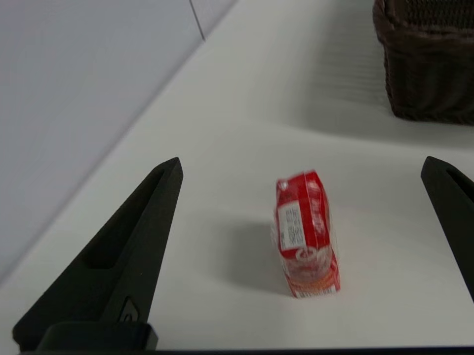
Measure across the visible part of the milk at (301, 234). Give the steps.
Actual size: about 3.0 cm
Edge pixels: (276, 239), (330, 230)
Apparent size = sqrt((330 - 276)^2 + (239 - 230)^2) = 55 px
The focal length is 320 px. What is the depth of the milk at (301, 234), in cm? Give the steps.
Depth = focal length * actual size / apparent size = 320 * 3.0 / 55 = 17.5 cm
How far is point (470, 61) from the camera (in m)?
0.220
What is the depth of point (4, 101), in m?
0.253
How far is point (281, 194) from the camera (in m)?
0.187
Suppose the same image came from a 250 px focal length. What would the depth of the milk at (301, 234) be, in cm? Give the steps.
Depth = focal length * actual size / apparent size = 250 * 3.0 / 55 = 13.6 cm
